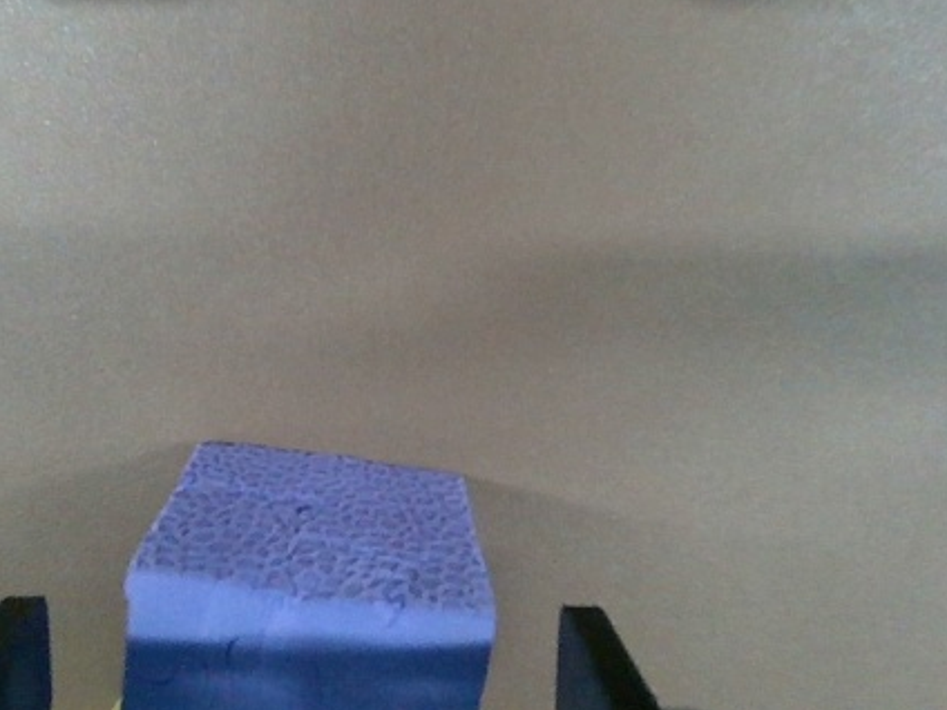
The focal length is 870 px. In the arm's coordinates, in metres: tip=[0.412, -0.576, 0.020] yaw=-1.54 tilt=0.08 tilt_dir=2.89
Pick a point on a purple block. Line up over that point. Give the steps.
Purple block: at (311, 590)
Where the gripper would land: (305, 649)
Offset right in the image ≈ 0.004 m
Offset up in the image ≈ 0.026 m
Image right, in the arm's axes = (cos(yaw), sin(yaw)) = (cos(-1.54), sin(-1.54)) = (0.031, -1.000)
Image up, in the arm's axes = (-sin(yaw), cos(yaw)) = (1.000, 0.031)
Move = offset right × image right + offset up × image up = 0.004 × (0.031, -1.000) + 0.026 × (1.000, 0.031) = (0.026, -0.003) m
New position = tip + move = (0.412, -0.576) + (0.026, -0.003) = (0.438, -0.579) m
Length of the move = √(0.026² + (-0.003)²) = 0.026 m
Already lined up (within 0.02 m)? 0.026 ≥ 0.02, so no
